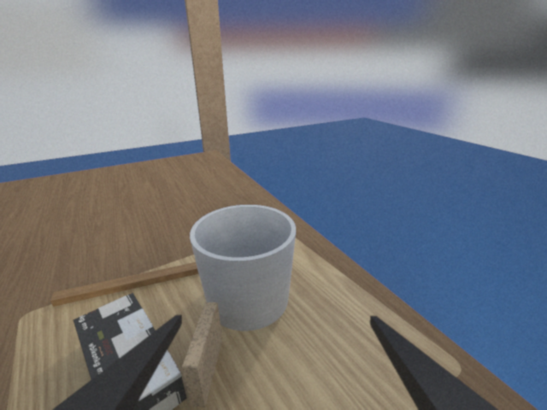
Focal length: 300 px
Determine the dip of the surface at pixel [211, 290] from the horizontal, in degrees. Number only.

85

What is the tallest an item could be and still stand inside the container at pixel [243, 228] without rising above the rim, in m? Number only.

0.10

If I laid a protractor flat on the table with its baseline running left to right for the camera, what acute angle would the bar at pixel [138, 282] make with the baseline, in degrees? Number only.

19

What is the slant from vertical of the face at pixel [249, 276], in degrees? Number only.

4

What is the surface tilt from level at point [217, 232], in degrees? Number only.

86

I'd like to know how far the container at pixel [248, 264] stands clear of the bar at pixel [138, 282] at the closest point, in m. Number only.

0.03

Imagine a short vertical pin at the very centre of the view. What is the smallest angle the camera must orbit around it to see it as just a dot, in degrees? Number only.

63

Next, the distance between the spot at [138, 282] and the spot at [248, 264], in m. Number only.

0.20

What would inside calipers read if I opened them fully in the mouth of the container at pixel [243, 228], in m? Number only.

0.11

